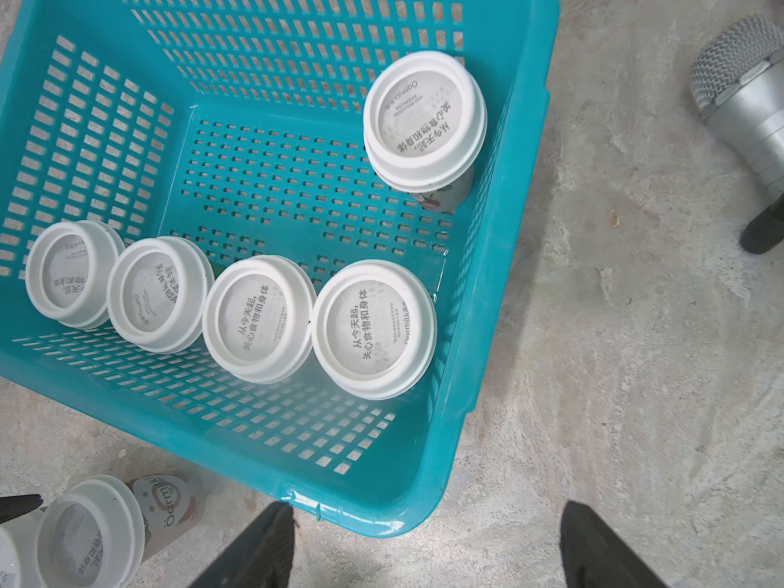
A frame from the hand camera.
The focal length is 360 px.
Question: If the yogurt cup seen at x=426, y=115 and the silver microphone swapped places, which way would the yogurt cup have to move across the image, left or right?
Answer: Right.

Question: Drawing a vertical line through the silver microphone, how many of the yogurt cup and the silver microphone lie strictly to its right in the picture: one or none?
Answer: None.

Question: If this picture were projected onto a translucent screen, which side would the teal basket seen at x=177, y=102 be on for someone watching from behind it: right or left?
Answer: Right.

